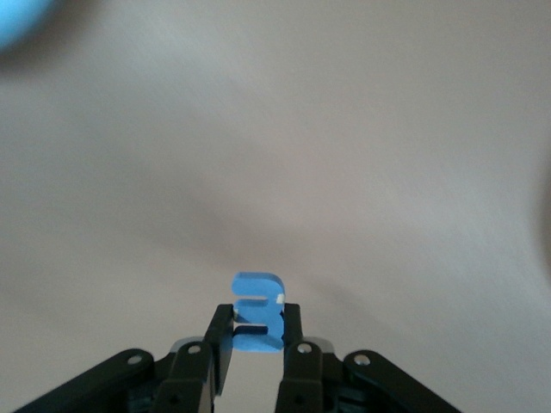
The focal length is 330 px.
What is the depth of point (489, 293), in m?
0.22
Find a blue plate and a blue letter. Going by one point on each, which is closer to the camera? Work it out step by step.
Blue plate: pixel (18, 18), depth ~ 20.4 cm
Blue letter: pixel (259, 321), depth ~ 14.6 cm
Comparison: 14.6 < 20.4
Closer to the camera: blue letter
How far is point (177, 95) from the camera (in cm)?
22.0
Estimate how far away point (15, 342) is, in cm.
26.0
